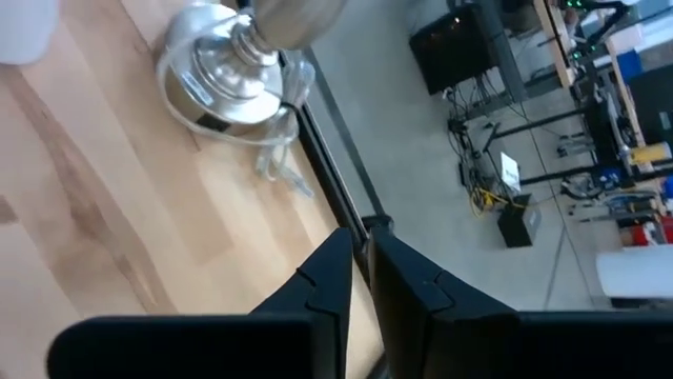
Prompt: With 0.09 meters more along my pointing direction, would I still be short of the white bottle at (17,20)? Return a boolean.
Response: true

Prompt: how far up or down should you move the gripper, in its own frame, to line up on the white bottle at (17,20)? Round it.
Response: 8 centimeters up

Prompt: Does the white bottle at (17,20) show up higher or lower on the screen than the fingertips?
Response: higher

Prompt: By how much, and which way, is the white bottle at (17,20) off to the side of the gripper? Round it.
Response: 25 centimeters to the left

